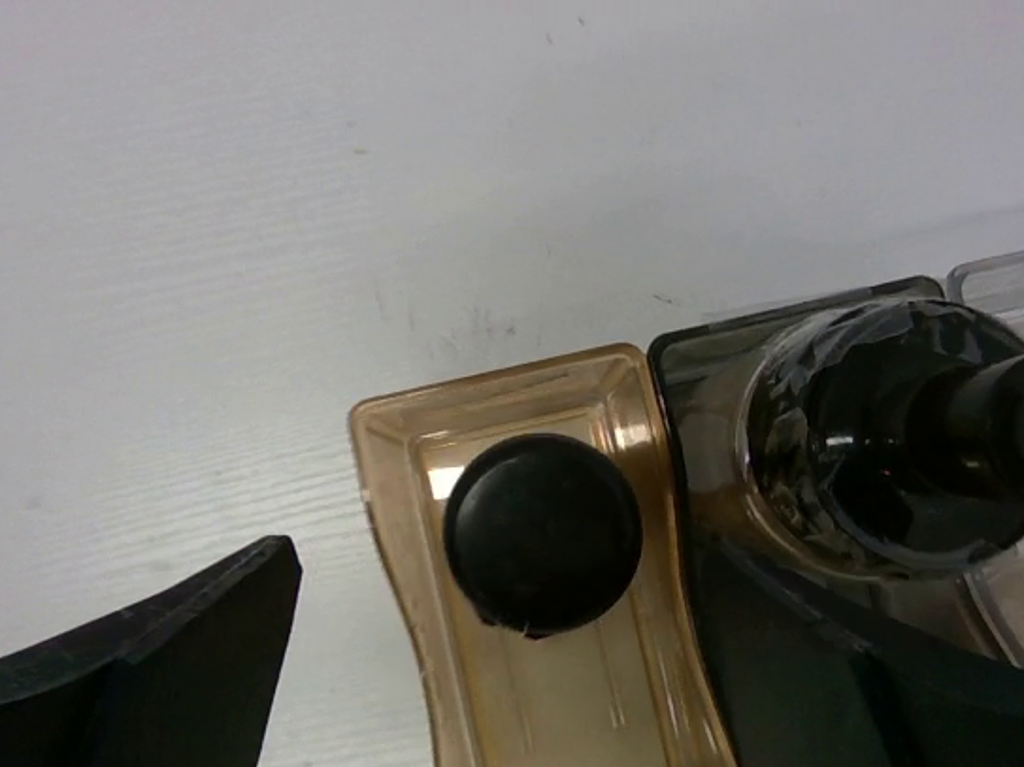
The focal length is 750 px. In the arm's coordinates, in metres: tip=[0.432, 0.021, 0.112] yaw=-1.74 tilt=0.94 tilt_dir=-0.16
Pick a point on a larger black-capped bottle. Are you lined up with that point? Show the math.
Larger black-capped bottle: at (892, 438)
Going straight down, the gripper lands at: (495, 553)
Gap right in the image ≈ 0.075 m
Gap up in the image ≈ 0.022 m
Image right, in the arm's axes = (cos(yaw), sin(yaw)) = (cos(-1.74), sin(-1.74)) = (-0.168, -0.986)
Image up, in the arm's axes = (-sin(yaw), cos(yaw)) = (0.986, -0.168)
Move = gap right * image right + gap up * image up = 0.075 * (-0.168, -0.986) + 0.022 * (0.986, -0.168) = (0.009, -0.078) m
Target = tip + move = (0.432, 0.021) + (0.009, -0.078) = (0.441, -0.057) m
Distance to move = sqrt(0.009^2 + (-0.078)^2) = 0.079 m
Lined up (within 0.02 m)? 0.079 >= 0.02, so no
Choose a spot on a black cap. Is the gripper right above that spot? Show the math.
Black cap: at (542, 519)
Going straight down, the gripper lands at: (495, 553)
Gap right in the image ≈ 0.009 m
Gap up in the image ≈ 0.007 m
Image right, in the arm's axes = (cos(yaw), sin(yaw)) = (cos(-1.74), sin(-1.74)) = (-0.168, -0.986)
Image up, in the arm's axes = (-sin(yaw), cos(yaw)) = (0.986, -0.168)
Move = gap right * image right + gap up * image up = 0.009 * (-0.168, -0.986) + 0.007 * (0.986, -0.168) = (0.005, -0.010) m
Target = tip + move = (0.432, 0.021) + (0.005, -0.010) = (0.437, 0.011) m
Distance to move = sqrt(0.005^2 + (-0.010)^2) = 0.011 m
Lined up (within 0.02 m)? 0.011 < 0.02, so yes
